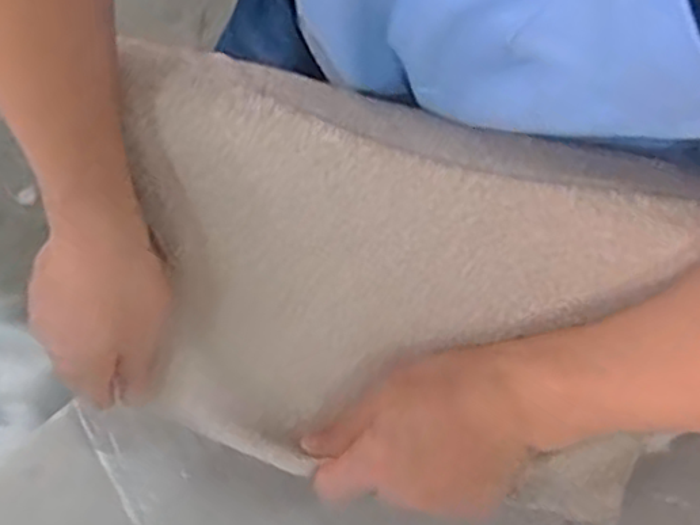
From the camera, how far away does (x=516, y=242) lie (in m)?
0.411

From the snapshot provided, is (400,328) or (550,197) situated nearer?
(550,197)

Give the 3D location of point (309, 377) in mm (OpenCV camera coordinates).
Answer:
(-25, 71, 508)

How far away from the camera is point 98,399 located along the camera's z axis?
52.1 cm

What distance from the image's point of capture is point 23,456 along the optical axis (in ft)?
1.832

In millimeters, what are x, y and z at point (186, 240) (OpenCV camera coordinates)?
(-95, -13, 483)

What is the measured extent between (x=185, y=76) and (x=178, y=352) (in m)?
0.182

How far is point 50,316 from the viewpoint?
0.475m

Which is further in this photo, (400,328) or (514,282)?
(400,328)

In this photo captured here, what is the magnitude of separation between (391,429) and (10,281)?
102.7 centimetres

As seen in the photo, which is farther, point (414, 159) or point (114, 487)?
point (114, 487)

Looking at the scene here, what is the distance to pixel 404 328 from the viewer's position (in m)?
0.482

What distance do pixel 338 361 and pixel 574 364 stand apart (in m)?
0.146

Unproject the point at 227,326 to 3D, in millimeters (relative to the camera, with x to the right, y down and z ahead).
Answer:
(-75, 39, 505)

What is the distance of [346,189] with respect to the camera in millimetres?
412

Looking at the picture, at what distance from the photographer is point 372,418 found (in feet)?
1.584

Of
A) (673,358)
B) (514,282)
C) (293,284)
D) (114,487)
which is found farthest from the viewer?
(114,487)

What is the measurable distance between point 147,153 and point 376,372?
0.185 meters

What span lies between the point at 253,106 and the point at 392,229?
94 mm

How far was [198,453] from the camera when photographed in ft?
1.819

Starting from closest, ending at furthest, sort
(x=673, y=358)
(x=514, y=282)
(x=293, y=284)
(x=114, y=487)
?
1. (x=673, y=358)
2. (x=514, y=282)
3. (x=293, y=284)
4. (x=114, y=487)

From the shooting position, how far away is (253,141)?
411mm

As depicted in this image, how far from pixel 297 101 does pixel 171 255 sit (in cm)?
14.2
